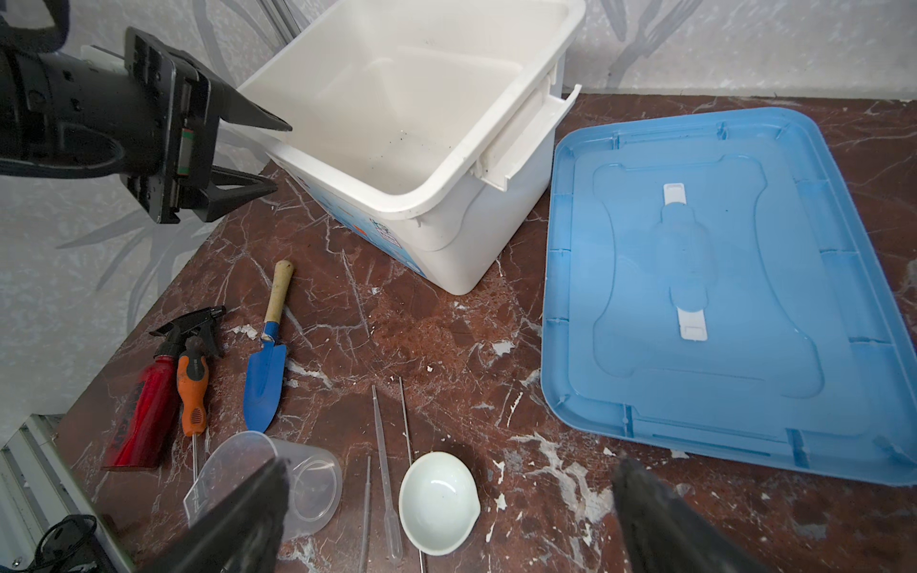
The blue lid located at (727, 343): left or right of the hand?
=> Right
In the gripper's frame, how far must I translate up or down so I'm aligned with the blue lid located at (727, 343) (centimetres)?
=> 7.0cm down
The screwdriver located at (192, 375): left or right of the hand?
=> Left
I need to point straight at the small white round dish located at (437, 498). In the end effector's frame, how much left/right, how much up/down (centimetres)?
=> 0.5cm left / 18.1cm down
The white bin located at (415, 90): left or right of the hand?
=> Left
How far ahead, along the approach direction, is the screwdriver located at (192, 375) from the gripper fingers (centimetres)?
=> 24.9cm
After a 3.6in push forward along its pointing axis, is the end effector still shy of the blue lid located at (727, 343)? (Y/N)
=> Y
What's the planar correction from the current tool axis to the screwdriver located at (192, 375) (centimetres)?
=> 30.5cm left / 17.8cm down
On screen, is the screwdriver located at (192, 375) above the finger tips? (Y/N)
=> Y
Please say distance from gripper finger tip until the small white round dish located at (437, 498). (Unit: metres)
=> 0.209m
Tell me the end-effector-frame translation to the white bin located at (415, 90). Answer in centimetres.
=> 3.5cm left / 11.4cm up / 43.3cm forward
